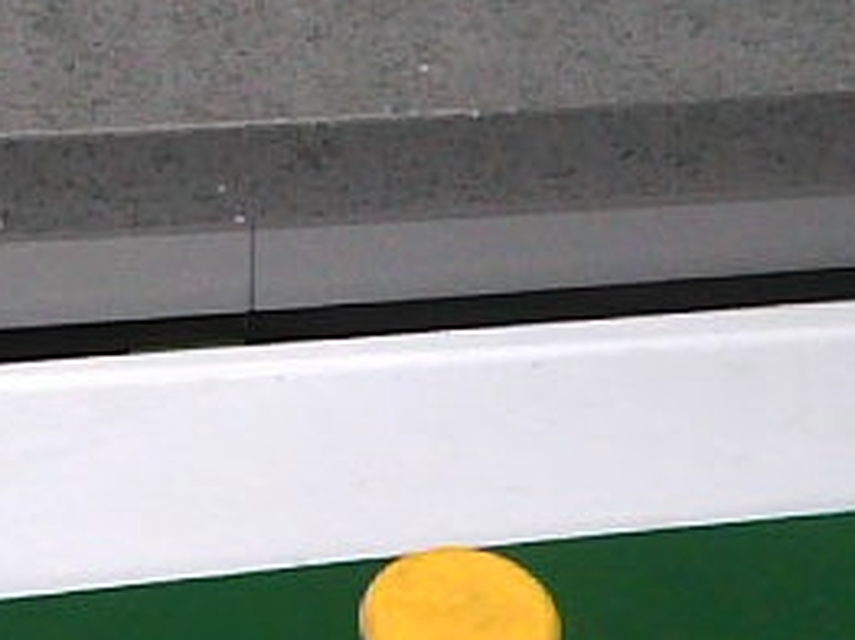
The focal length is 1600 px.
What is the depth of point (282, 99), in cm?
54.7
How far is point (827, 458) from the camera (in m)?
0.557
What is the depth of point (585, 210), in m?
0.592
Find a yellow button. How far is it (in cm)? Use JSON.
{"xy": [458, 622], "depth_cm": 30.1}
